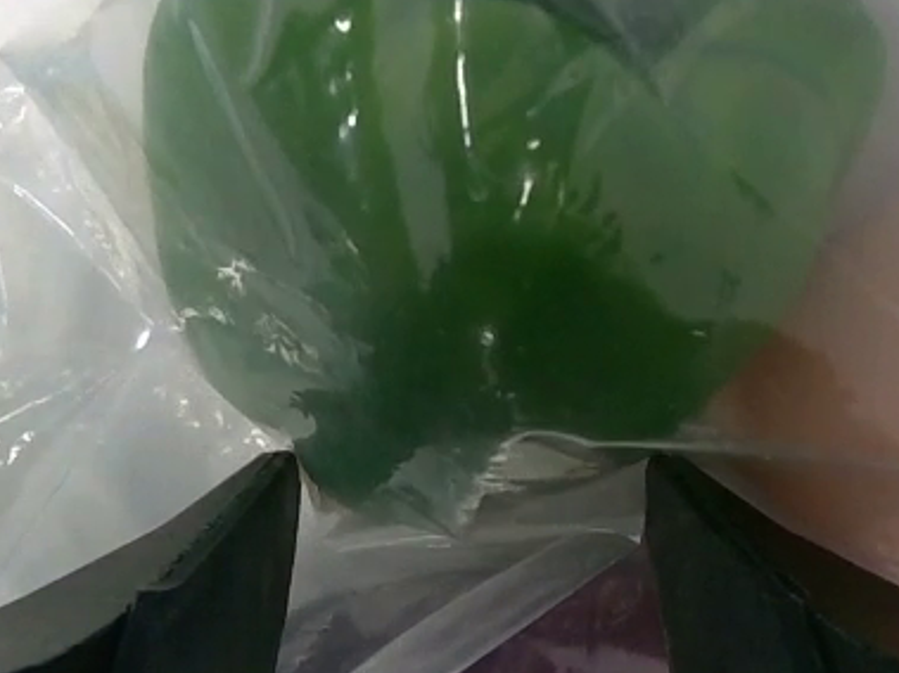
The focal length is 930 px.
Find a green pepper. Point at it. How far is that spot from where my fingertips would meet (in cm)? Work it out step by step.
Where the fingertips would meet: pixel (468, 474), depth ≈ 14.9 cm
Green pepper: pixel (482, 200), depth ≈ 11.7 cm
Forward = object depth − fingertip depth = 11.7 − 14.9 = -3.2 cm
Right of the fingertips ≈ 0.2 cm
Down from the fingertips ≈ -3.9 cm
Straight-line distance = √(forward² + right² + down²) = √((-3.2)² + 0.2² + (-3.9)²) = 5.0 cm
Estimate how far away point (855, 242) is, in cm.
13.4
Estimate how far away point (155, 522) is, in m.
0.211
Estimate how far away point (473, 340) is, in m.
0.125
